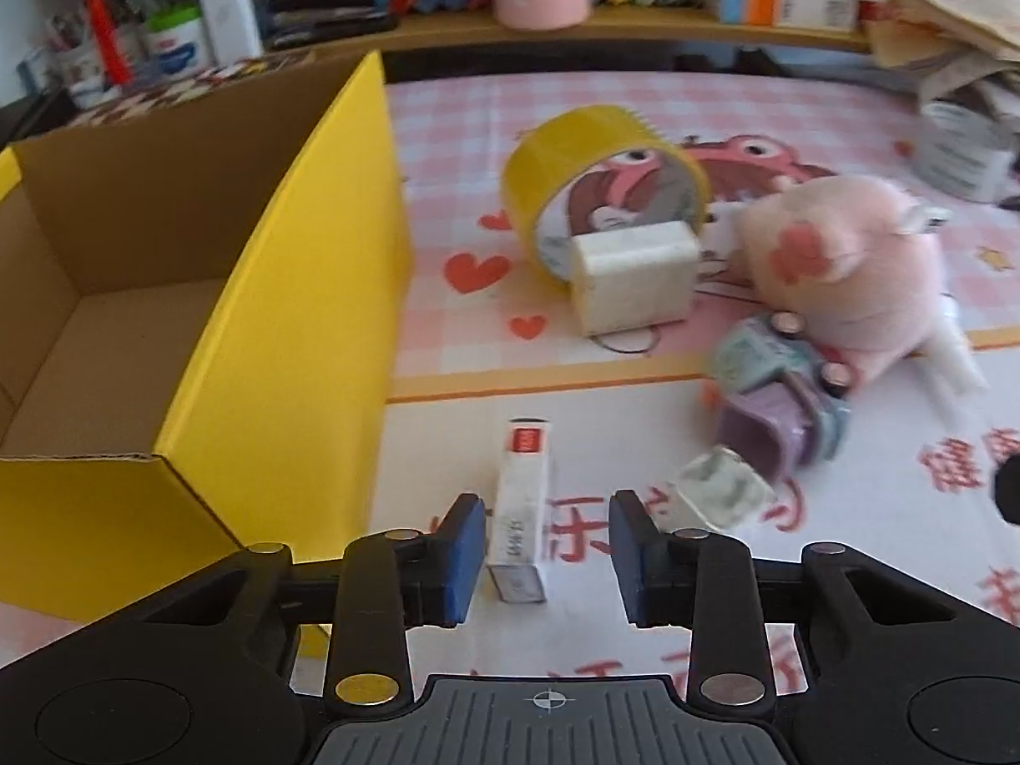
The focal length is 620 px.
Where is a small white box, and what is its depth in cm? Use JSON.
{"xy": [522, 515], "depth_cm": 18.5}
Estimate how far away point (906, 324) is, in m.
0.22
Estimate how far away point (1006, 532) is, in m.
0.20
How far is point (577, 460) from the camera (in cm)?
23.3
